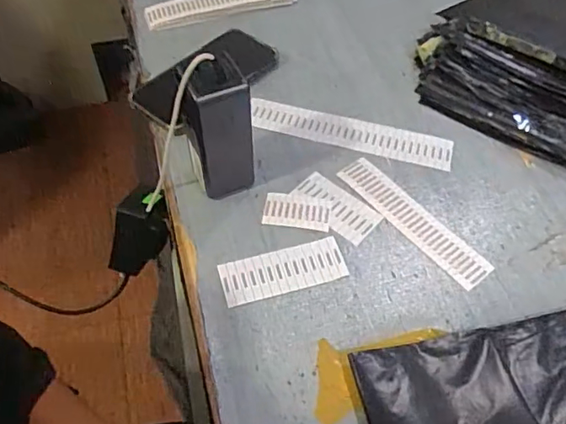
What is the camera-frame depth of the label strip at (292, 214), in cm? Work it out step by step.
Opposite edges: (263, 207), (329, 215)
Actual span across the view ≈ 6.5 cm
Span in the image = √((329 - 263)² + (215 - 207)²) = 66 px
Focal length ≈ 540 px
Distance = focal length × actual span / span in the image = 540 × 6.5 / 66 = 53.2 cm
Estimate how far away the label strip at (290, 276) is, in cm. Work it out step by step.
Opposite edges: (221, 286), (343, 255)
Actual span across the view ≈ 11.3 cm
Span in the image = √((343 - 221)² + (286 - 255)²) = 126 px
Distance = focal length × actual span / span in the image = 540 × 11.3 / 126 = 48.4 cm
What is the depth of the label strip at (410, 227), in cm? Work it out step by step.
Opposite edges: (350, 164), (482, 280)
Actual span across the view ≈ 17.0 cm
Span in the image = √((482 - 350)² + (280 - 164)²) = 176 px
Distance = focal length × actual span / span in the image = 540 × 17.0 / 176 = 52.2 cm
